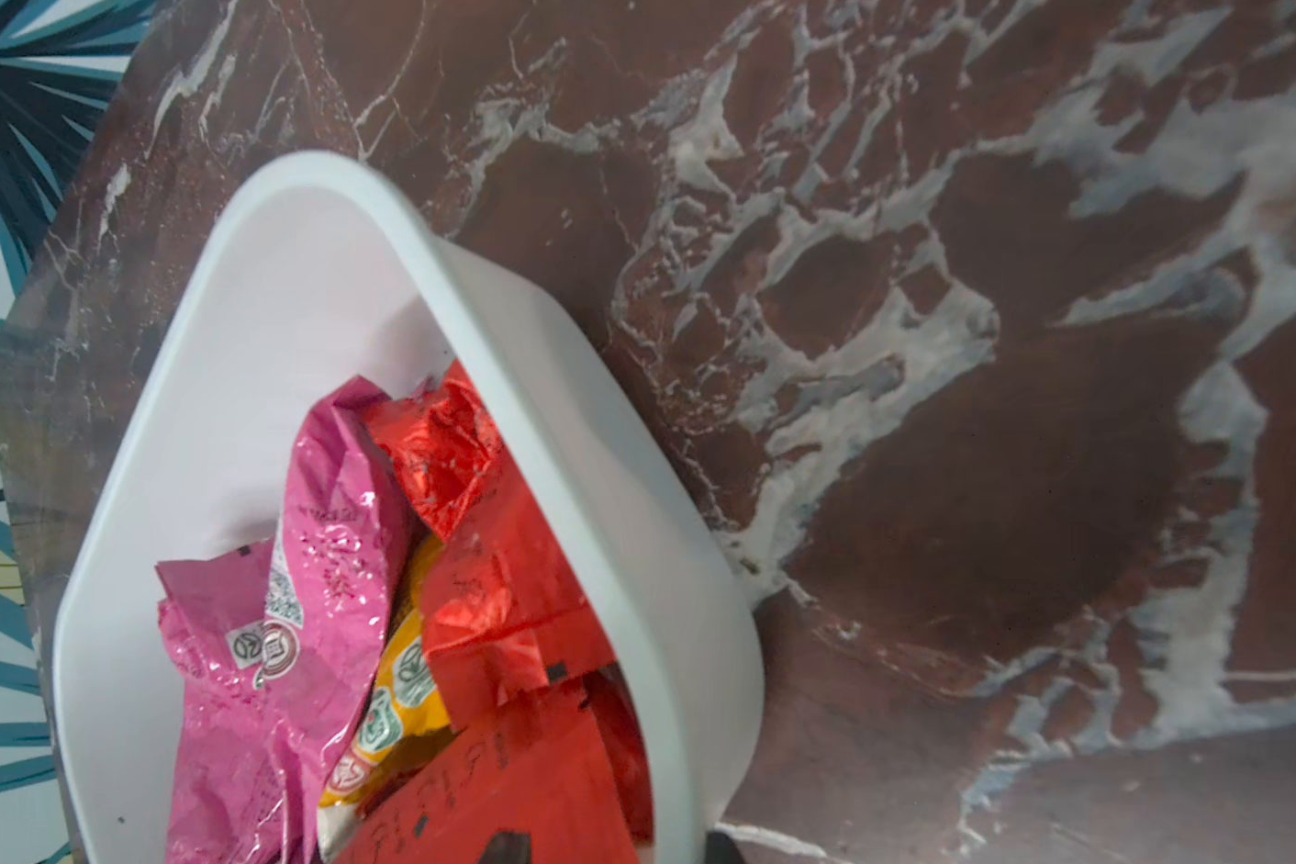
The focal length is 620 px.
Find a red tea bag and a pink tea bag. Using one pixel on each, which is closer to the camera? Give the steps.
Red tea bag: pixel (524, 776), depth ≈ 11.9 cm
Pink tea bag: pixel (340, 546), depth ≈ 14.6 cm
Compare the depths: 11.9 < 14.6
Closer: red tea bag
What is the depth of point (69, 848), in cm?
49.4
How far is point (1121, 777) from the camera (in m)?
0.107
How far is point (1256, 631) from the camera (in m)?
0.097
